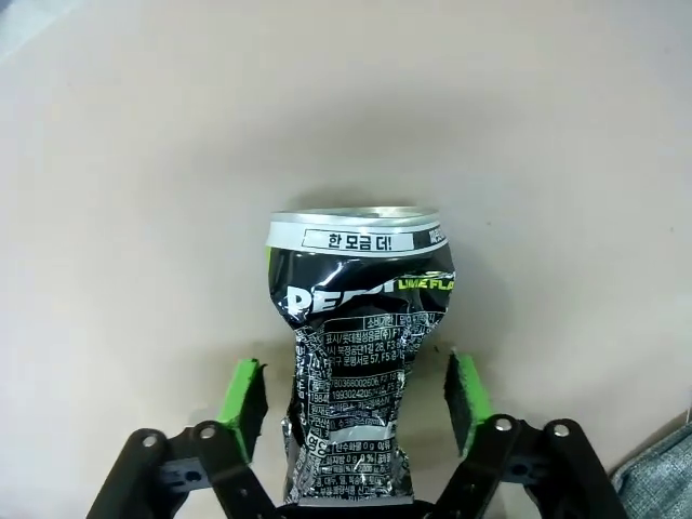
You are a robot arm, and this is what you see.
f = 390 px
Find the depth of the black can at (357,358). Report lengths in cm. about 10.9 cm
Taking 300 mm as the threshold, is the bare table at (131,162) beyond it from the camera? no
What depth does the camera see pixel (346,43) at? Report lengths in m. about 0.134 m
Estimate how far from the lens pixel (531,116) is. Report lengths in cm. about 13.7 cm
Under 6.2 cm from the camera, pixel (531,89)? no
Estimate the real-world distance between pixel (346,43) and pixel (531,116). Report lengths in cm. about 7.8 cm
